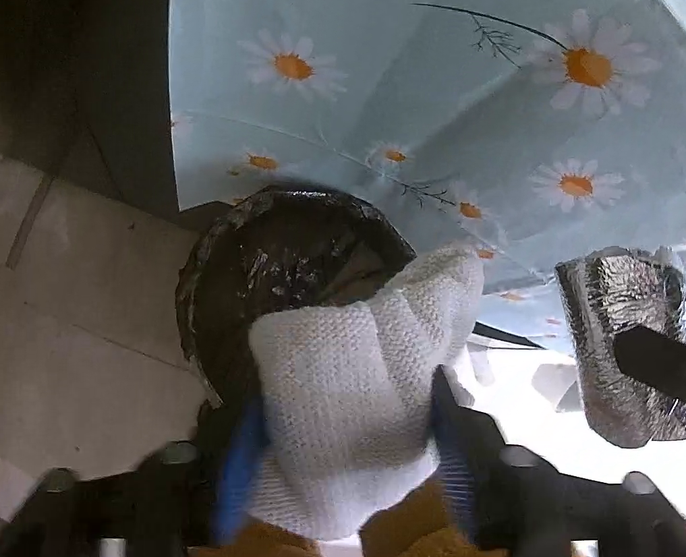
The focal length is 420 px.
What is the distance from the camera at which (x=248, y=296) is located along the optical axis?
17.77 inches

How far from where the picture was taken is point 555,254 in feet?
1.037

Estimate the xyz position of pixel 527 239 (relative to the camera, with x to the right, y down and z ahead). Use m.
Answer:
(0.148, -0.032, 0.312)

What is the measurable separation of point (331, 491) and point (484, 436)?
1.65 inches

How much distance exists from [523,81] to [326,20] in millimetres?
97

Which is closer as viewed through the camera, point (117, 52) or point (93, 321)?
point (117, 52)

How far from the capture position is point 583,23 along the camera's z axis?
11.9 cm

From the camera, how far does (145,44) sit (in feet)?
0.782

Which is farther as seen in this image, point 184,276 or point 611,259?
point 184,276

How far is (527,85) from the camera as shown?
168 millimetres

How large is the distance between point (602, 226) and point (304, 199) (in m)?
0.255

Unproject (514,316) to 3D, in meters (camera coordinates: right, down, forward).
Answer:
(0.231, 0.052, 0.530)

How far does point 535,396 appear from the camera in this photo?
1.035 meters

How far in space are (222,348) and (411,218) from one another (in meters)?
0.217

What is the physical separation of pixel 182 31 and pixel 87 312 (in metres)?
0.739

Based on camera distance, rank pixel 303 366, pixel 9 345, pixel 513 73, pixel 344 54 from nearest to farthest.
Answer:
pixel 303 366 → pixel 513 73 → pixel 344 54 → pixel 9 345

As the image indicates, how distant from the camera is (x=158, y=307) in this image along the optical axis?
2.627 ft

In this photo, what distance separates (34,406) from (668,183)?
1.028 meters

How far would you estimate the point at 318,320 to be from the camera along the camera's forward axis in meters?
0.099

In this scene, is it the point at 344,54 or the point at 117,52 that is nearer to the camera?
the point at 344,54

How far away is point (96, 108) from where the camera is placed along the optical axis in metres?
0.364

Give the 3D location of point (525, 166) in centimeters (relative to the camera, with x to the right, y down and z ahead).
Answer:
(11.0, -6.8, 22.8)

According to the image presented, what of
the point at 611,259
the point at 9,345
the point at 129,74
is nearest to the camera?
the point at 611,259
